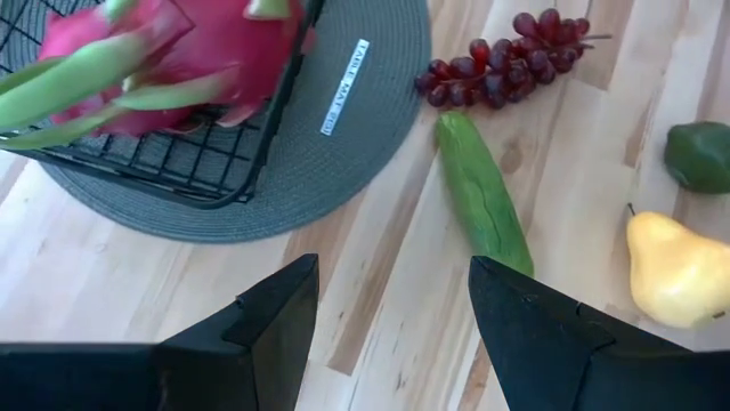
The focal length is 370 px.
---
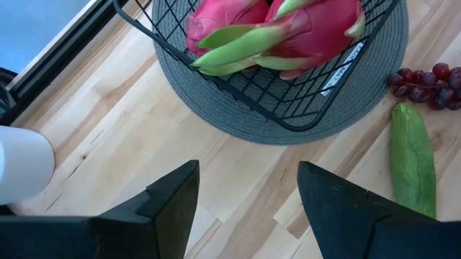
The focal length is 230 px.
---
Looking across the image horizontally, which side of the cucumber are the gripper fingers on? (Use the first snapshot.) Left
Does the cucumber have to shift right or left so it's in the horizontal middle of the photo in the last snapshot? Left
